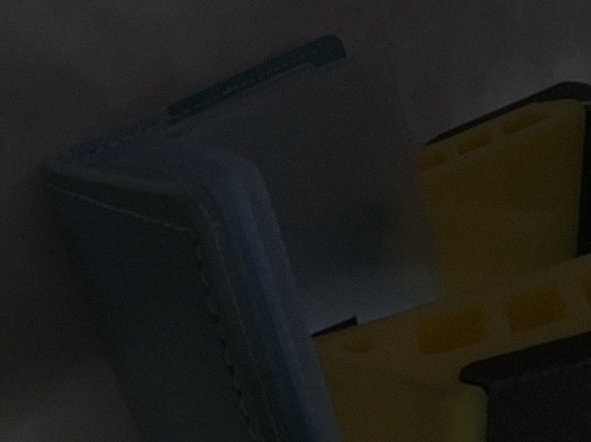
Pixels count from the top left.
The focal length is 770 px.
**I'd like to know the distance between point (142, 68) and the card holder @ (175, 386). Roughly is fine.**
0.07 metres

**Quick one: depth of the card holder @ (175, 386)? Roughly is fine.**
0.12 metres

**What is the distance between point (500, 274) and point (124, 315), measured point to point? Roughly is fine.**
0.09 metres

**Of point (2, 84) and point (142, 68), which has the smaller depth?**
point (2, 84)

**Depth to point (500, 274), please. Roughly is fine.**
0.18 metres

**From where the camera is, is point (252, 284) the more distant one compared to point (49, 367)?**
nope

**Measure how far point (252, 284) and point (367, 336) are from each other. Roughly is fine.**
0.04 metres

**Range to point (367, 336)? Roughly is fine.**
0.12 metres

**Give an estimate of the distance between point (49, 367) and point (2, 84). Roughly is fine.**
0.05 metres

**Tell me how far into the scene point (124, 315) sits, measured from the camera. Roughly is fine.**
0.13 metres

